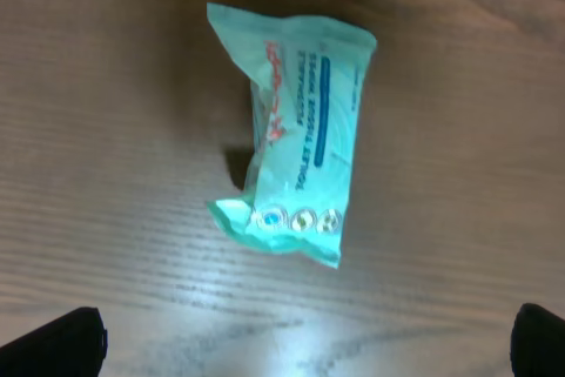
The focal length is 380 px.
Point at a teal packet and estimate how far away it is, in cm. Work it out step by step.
Location: (301, 54)
Edges: (254, 247), (293, 17)
Size in the image = sqrt((293 - 254)^2 + (247 - 17)^2) = 233 px
True size ≈ 11.0 cm
Distance = focal length * true size / size in the image = 380 * 11.0 / 233 = 17.9 cm
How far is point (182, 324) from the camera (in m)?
0.229
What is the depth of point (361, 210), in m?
0.225
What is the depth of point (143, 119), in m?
0.204
